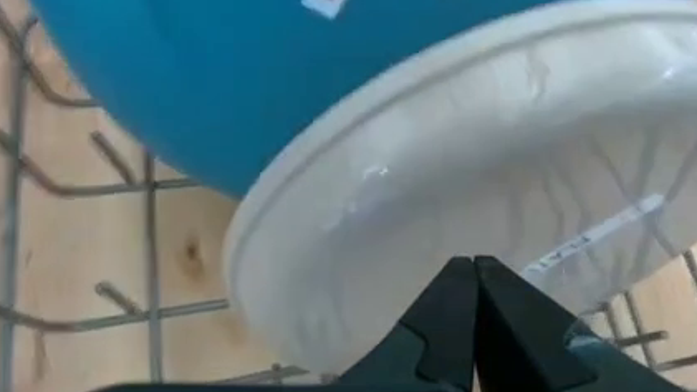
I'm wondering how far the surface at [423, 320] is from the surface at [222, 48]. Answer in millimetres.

122mm

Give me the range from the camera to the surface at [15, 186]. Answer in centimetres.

29cm

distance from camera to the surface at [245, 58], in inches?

7in

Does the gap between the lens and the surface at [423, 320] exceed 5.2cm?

yep

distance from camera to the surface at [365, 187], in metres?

0.11m

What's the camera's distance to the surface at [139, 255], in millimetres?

281mm

